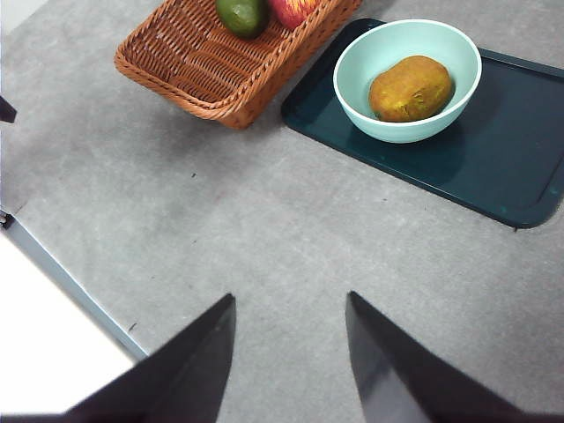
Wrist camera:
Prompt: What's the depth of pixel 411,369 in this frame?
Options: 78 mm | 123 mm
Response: 78 mm

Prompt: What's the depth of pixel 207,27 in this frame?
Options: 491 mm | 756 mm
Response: 491 mm

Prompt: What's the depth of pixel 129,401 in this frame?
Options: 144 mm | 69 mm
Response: 69 mm

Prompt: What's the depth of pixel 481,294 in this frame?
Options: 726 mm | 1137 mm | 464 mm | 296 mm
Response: 296 mm

